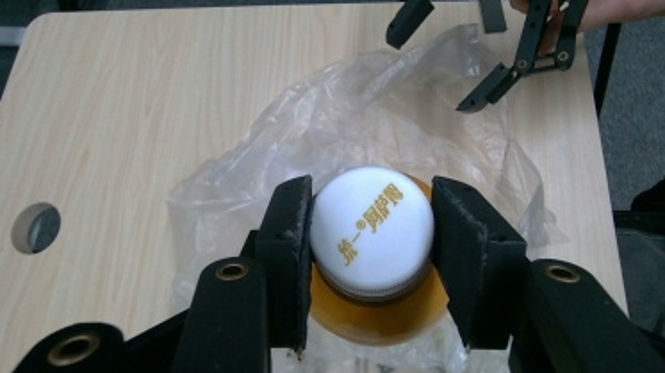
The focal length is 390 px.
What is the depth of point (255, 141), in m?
0.34
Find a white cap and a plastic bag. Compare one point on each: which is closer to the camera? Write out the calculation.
White cap: at (371, 229), depth ≈ 8.9 cm
Plastic bag: at (368, 115), depth ≈ 36.3 cm
Compare the depths: 8.9 < 36.3
Closer to the camera: white cap
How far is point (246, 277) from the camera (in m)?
0.07
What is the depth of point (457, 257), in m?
0.09
